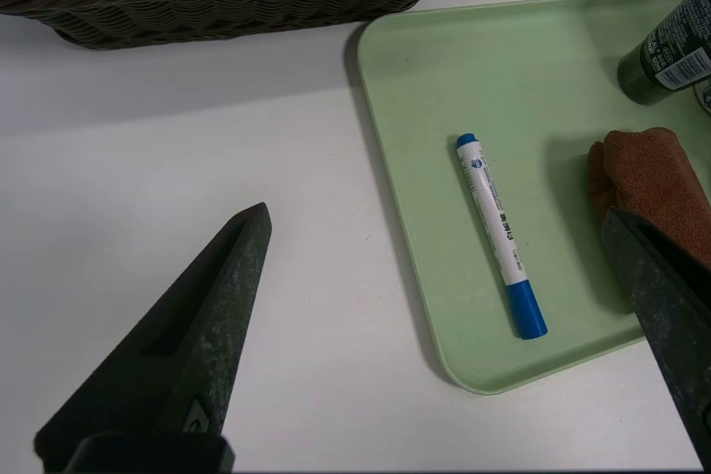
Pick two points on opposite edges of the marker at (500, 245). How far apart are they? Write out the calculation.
True span ~ 14.4 cm
Opposite edges: (461, 136), (535, 338)
Span in pixels = sqrt((535 - 461)**2 + (338 - 136)**2) = 215 px
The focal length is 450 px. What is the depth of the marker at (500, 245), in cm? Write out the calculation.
Depth = focal length * true span / span in pixels = 450 * 14.4 / 215 = 30.1 cm
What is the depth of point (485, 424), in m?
0.289
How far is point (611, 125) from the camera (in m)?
0.355
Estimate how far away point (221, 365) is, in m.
0.089
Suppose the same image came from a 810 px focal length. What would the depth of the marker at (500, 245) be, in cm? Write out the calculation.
Depth = focal length * true span / span in pixels = 810 * 14.4 / 215 = 54.3 cm
